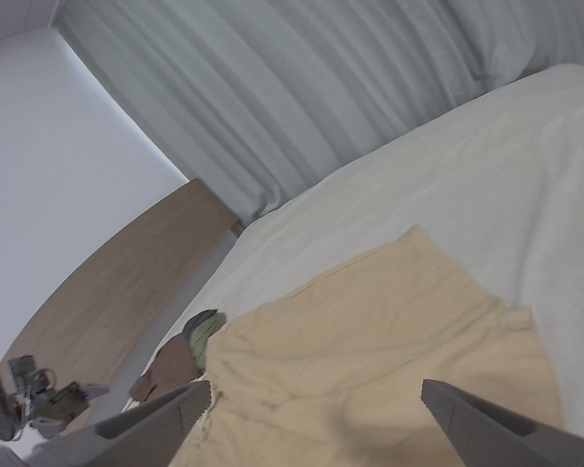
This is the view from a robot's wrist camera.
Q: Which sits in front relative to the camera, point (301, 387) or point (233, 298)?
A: point (301, 387)
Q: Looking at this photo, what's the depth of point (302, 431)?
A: 6.5 inches
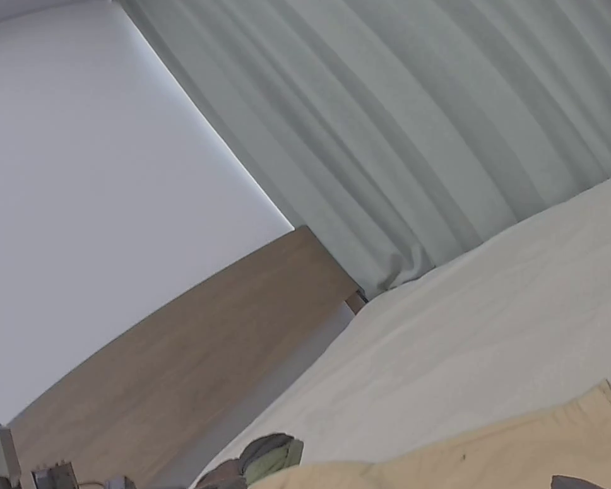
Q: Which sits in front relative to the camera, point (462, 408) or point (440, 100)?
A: point (462, 408)
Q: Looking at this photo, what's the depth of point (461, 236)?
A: 43.2 inches
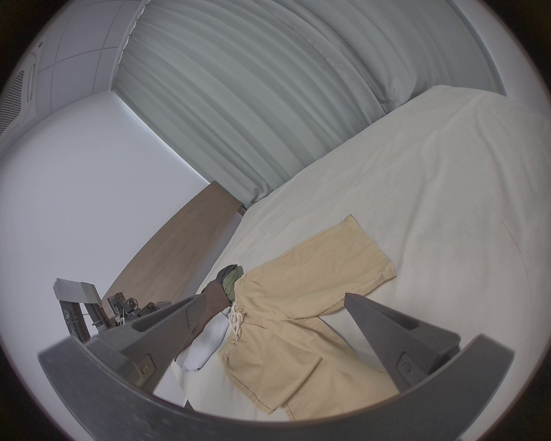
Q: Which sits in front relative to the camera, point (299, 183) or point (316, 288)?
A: point (316, 288)
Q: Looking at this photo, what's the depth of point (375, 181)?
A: 16.1 inches
